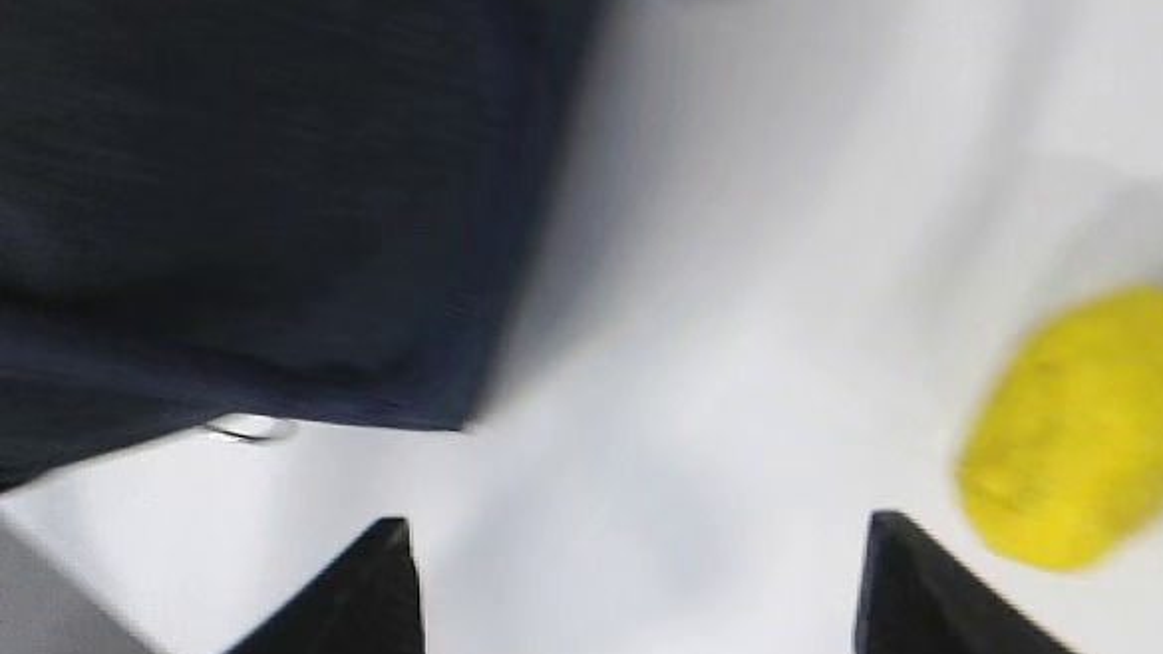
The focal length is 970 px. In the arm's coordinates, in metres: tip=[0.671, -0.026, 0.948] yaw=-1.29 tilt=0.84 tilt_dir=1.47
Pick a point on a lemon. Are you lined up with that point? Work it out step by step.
Lemon: at (1096, 424)
Spot straight below the gripper: (1064, 427)
Gap right in the picture: about 0.007 m
Gap up in the picture: about 0.002 m
Picture right, in the arm's axes = (cos(yaw), sin(yaw)) = (cos(-1.29), sin(-1.29)) = (0.277, -0.961)
Picture up, in the arm's axes = (-sin(yaw), cos(yaw)) = (0.961, 0.277)
Move = gap right * picture right + gap up * picture up = 0.007 * (0.277, -0.961) + 0.002 * (0.961, 0.277) = (0.004, -0.006) m
Target = tip + move = (0.671, -0.026) + (0.004, -0.006) = (0.675, -0.032) m
Distance to move = sqrt(0.004^2 + (-0.006)^2) = 0.007 m
Lined up (within 0.02 m)? 0.007 < 0.02, so yes
